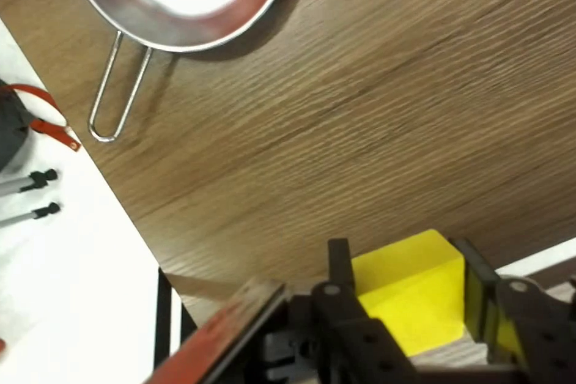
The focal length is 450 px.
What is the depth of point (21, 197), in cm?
109.9
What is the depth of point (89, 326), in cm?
118.3
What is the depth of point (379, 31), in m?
0.277
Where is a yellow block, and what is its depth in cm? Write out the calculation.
Position in the image: (409, 274)
Edge pixels: (397, 242), (436, 347)
Span in pixels = sqrt((436 - 397)**2 + (347 - 242)**2) = 112 px
True span ~ 3.9 cm
Depth = focal length * true span / span in pixels = 450 * 3.9 / 112 = 15.7 cm
